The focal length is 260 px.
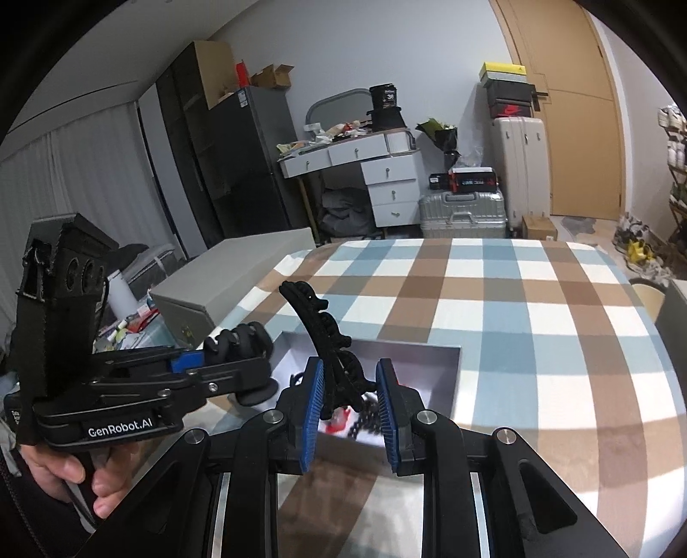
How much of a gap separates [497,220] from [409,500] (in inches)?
54.11

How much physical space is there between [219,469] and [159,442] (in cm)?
29.4

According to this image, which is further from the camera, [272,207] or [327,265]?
[272,207]

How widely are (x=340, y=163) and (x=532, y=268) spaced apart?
1.496m

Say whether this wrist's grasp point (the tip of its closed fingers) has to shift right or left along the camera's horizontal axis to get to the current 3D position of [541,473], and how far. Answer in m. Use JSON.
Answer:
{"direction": "right", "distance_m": 0.051}

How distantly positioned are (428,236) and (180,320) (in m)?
1.252

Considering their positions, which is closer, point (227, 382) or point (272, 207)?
point (227, 382)

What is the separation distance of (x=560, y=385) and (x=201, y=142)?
9.150 ft

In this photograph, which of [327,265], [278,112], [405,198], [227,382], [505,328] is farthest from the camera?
[278,112]

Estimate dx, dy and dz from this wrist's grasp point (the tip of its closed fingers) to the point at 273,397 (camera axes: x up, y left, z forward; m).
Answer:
(-0.027, 0.050, 0.025)

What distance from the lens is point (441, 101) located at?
1.444 metres

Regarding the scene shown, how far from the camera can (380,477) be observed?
0.176m

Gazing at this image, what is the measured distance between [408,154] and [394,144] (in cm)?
10.7

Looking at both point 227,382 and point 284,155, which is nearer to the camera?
point 227,382

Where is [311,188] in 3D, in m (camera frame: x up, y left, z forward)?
(0.893, 0.327, 2.014)

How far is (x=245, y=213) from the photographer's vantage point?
210.2cm

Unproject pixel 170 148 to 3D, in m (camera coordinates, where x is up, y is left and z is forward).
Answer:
(1.607, 1.941, 2.011)

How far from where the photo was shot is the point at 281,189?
6.106ft

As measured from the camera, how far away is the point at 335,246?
2.083 feet

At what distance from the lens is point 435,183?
4.407 ft

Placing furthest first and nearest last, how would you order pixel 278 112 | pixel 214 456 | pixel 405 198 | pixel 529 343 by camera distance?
pixel 278 112 > pixel 405 198 > pixel 529 343 > pixel 214 456

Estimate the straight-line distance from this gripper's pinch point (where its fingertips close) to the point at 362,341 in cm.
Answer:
10.4

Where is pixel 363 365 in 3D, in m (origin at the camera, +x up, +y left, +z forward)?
(-0.065, -0.012, 0.246)

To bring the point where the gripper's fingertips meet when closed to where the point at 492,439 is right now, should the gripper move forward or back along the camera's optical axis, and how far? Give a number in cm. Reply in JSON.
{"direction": "back", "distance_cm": 6.4}

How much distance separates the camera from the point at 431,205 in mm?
1298

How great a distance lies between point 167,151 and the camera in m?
2.041

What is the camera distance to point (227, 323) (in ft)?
1.434
